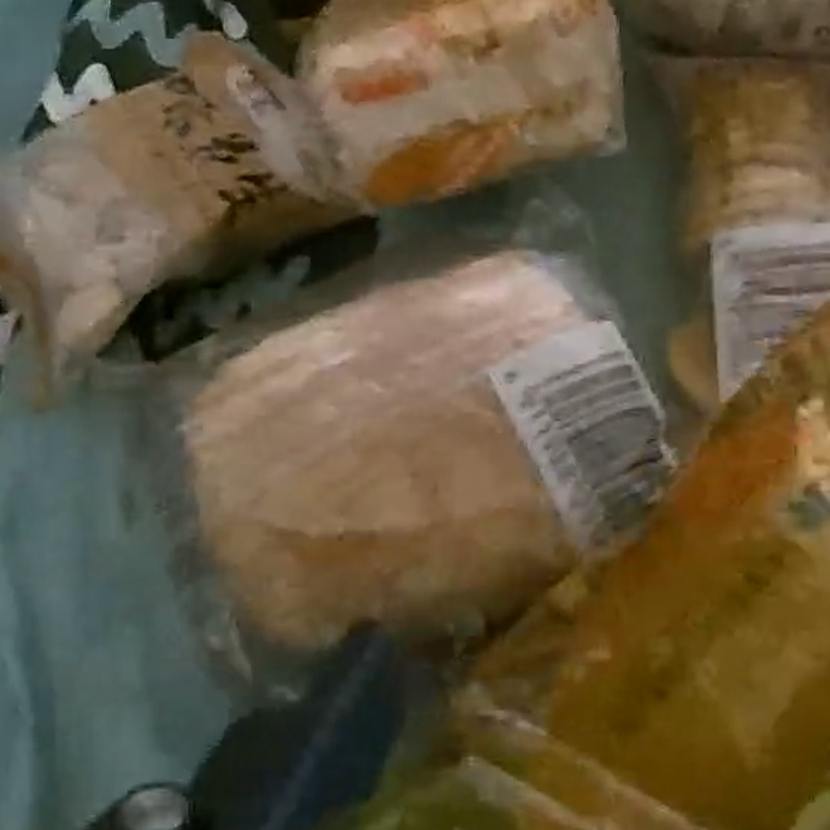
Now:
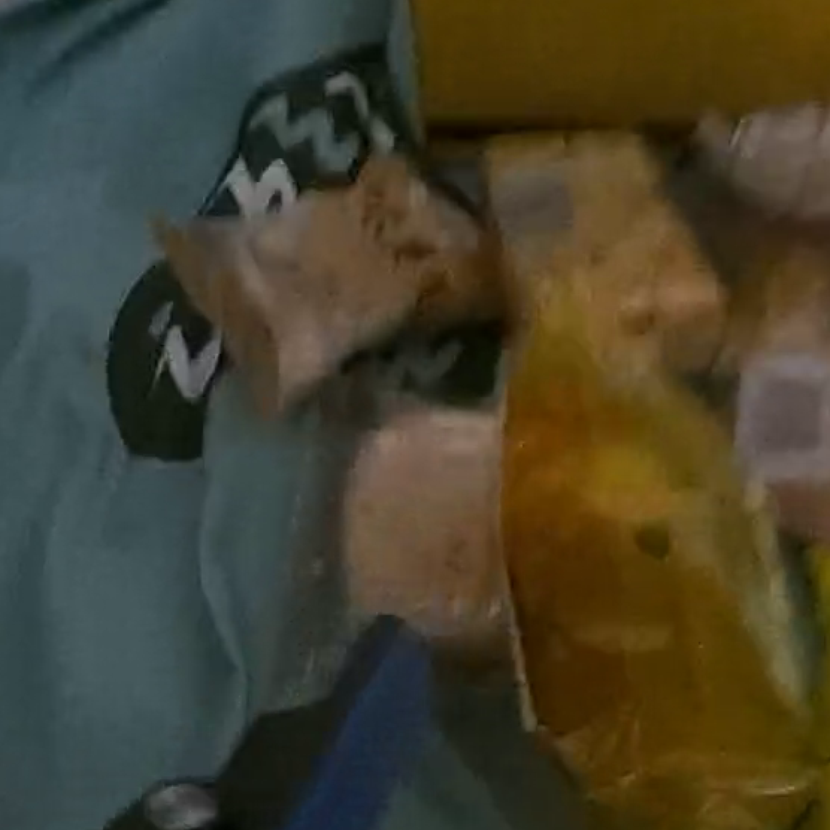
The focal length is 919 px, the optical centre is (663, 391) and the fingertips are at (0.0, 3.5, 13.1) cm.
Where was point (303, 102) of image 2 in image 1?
out of view
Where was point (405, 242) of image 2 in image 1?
[217, 143]
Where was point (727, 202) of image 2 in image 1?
[648, 25]
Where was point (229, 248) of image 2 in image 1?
[1, 184]
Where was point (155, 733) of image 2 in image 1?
out of view
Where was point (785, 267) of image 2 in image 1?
[747, 105]
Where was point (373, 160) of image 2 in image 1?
[197, 48]
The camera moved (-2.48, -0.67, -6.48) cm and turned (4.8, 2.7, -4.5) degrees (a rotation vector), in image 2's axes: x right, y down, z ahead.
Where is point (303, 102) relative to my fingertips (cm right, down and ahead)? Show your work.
Match in image 1: out of view, so can't triangulate
Estimated depth ≈ 24.9 cm
Right of the camera ≈ -10.7 cm
Down from the camera ≈ -8.6 cm
Offset = (right, down, depth) - fingertips = (-10.7, -8.6, 24.9) - (0.0, 3.5, 13.1) = (-10.7, -12.1, 11.8) cm
Would the fingertips close on that exact spot? no
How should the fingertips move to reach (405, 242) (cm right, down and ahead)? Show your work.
Match in image 1: (217, 143)
Lens distortion: too large to triangulate
Estimated depth ≈ 22.2 cm
Right of the camera ≈ -6.5 cm
Down from the camera ≈ -3.7 cm
Offset = (right, down, depth) - fingertips = (-6.5, -3.7, 22.2) - (0.0, 3.5, 13.1) = (-6.5, -7.2, 9.1) cm
Would the fingertips close on that exact spot? no
